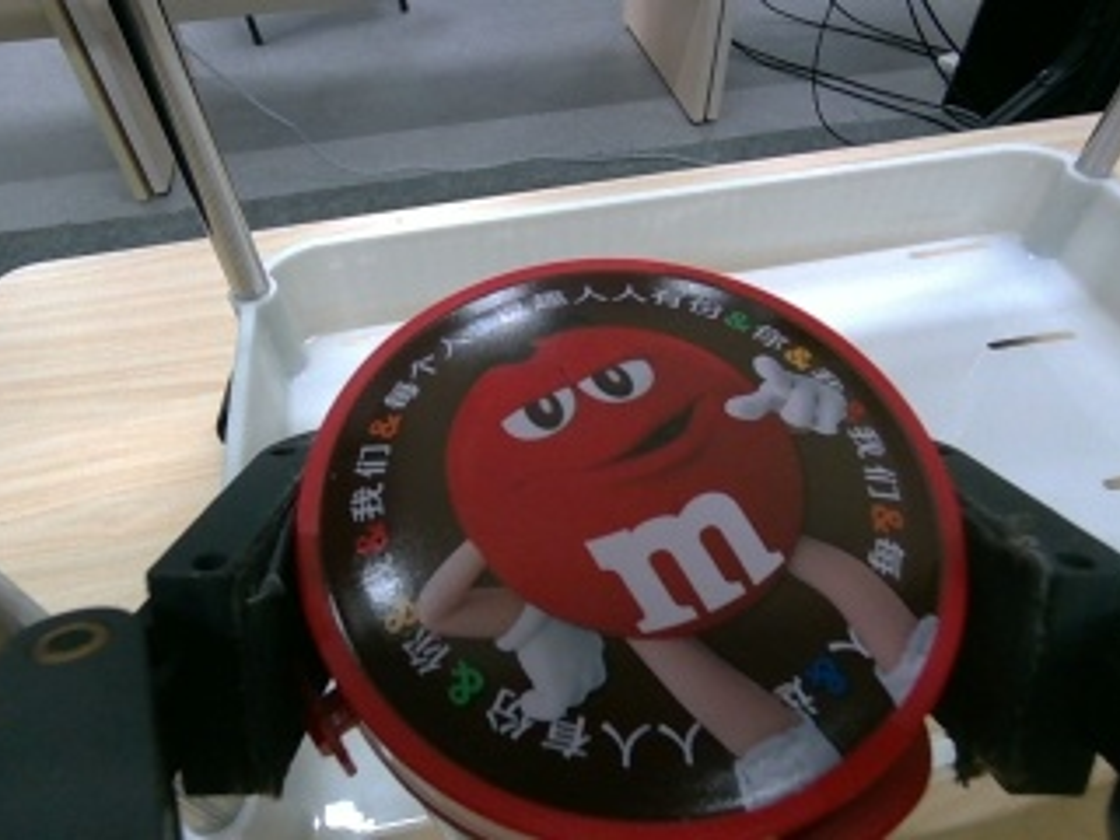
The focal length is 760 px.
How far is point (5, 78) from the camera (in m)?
1.920
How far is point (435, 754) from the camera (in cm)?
6.4
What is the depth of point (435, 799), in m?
0.066
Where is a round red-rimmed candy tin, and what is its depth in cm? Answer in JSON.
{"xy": [628, 537], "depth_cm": 7.5}
